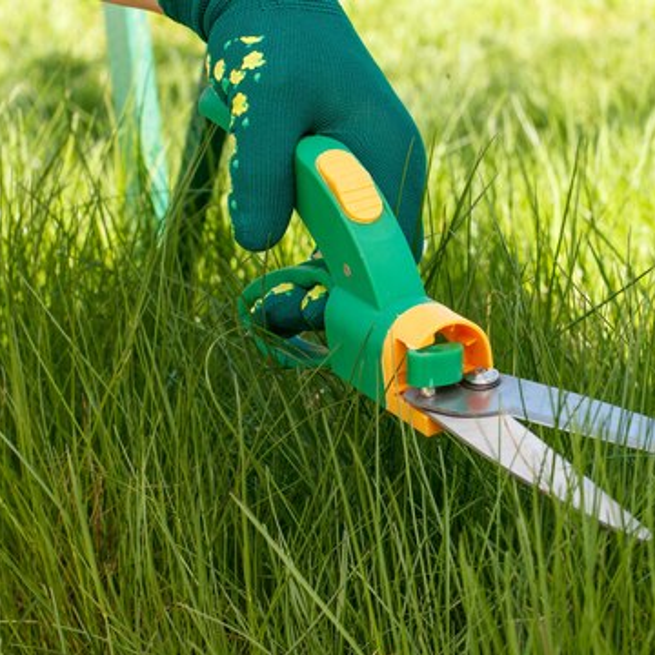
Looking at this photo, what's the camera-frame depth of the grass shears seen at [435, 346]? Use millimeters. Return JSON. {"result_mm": 985}
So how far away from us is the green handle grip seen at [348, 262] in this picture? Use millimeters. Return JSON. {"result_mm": 1012}
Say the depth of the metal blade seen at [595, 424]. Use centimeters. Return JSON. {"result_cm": 99.5}
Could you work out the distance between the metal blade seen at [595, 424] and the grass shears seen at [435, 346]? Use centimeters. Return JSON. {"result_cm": 7.1}
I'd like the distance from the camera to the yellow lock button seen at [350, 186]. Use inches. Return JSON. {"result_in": 39.7}
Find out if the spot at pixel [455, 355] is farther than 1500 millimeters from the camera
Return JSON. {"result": false}
